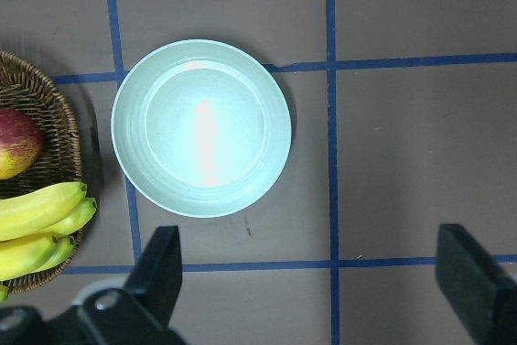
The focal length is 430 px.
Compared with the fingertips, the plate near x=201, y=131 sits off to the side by 4 in left.
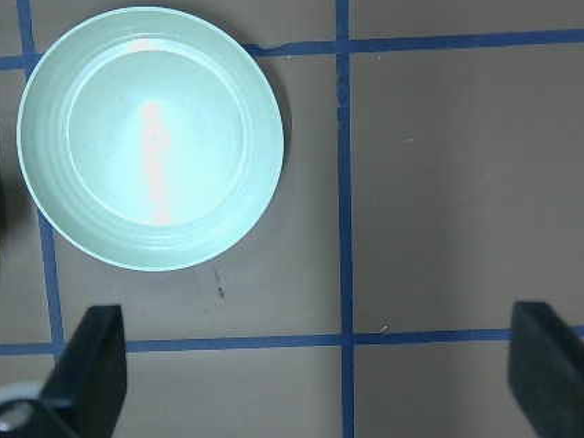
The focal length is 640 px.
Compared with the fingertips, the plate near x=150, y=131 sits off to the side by 4 in left.
